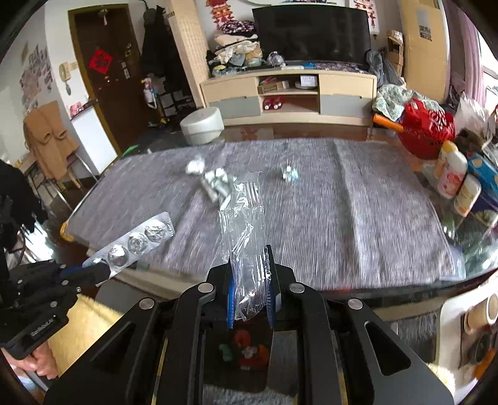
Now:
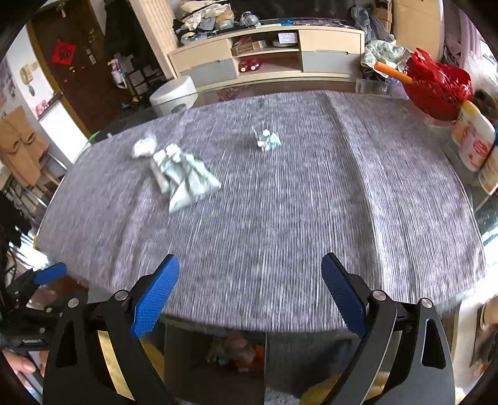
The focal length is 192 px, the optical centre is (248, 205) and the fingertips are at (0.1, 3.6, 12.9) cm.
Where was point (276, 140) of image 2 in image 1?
[295, 175]
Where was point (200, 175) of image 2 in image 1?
[242, 192]
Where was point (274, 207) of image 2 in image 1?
[292, 216]
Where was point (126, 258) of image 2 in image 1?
[179, 243]
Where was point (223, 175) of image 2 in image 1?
[258, 194]
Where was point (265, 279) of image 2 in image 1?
[284, 257]
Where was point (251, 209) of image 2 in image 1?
[276, 216]
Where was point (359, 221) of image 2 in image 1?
[345, 227]
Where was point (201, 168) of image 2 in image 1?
[242, 188]
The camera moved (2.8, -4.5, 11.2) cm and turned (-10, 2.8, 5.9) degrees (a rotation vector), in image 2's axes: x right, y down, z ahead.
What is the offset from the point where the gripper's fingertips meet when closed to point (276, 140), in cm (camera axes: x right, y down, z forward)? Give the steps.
Match in image 1: (295, 175)
Lens distortion: small
Without the rotation = (295, 175) rotated by (10, -2.8, -5.9) degrees = (282, 135)
Shift in x = 282 - 276 = 6 px, too small to triangulate
Depth ~ 24.9 cm
Right of the camera ~ 3.7 cm
Down from the camera ~ -8.8 cm
Offset = (right, down, depth) - fingertips = (3.7, -8.8, 24.9) - (0.1, 3.6, 12.9) = (3.6, -12.4, 12.0) cm
Would the fingertips close on that exact spot? no
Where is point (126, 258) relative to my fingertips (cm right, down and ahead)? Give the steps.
Match in image 1: (179, 243)
Lens distortion: too large to triangulate
Depth ~ 20.7 cm
Right of the camera ~ -16.0 cm
Down from the camera ~ 6.9 cm
Offset = (right, down, depth) - fingertips = (-16.0, 6.9, 20.7) - (0.1, 3.6, 12.9) = (-16.1, 3.3, 7.8) cm
Would the fingertips close on that exact spot? no
